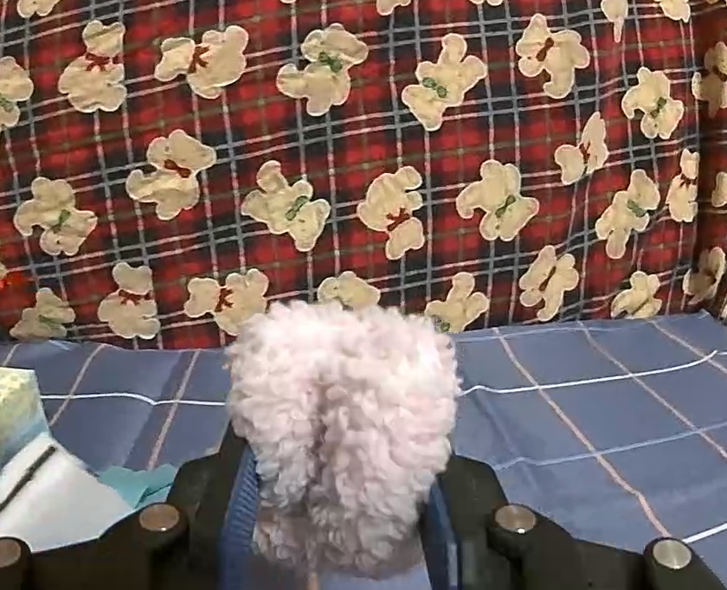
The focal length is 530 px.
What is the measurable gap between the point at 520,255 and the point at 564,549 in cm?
43.5

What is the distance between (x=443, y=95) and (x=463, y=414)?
0.864 feet

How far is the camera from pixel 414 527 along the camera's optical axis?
94mm

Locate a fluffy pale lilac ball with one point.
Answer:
(342, 435)

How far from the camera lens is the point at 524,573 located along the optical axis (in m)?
0.065

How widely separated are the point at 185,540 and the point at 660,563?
0.074m

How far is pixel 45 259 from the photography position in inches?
16.07

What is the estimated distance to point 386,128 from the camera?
435 millimetres

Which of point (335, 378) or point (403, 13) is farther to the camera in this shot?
point (403, 13)

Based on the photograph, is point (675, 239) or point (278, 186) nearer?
point (278, 186)

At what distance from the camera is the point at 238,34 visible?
1.239 ft

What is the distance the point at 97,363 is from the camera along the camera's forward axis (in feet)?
1.321

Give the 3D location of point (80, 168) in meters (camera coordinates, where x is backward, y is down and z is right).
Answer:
(-0.386, -0.104, -0.233)

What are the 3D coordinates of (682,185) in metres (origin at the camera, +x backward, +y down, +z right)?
(-0.488, -0.114, 0.344)

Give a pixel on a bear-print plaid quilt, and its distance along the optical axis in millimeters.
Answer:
[240,30], 377 millimeters

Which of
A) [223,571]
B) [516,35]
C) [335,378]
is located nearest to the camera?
[223,571]

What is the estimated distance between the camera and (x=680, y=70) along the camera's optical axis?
44.7 cm

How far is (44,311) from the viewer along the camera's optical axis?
0.428 meters

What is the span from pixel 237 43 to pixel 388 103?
13.5 cm
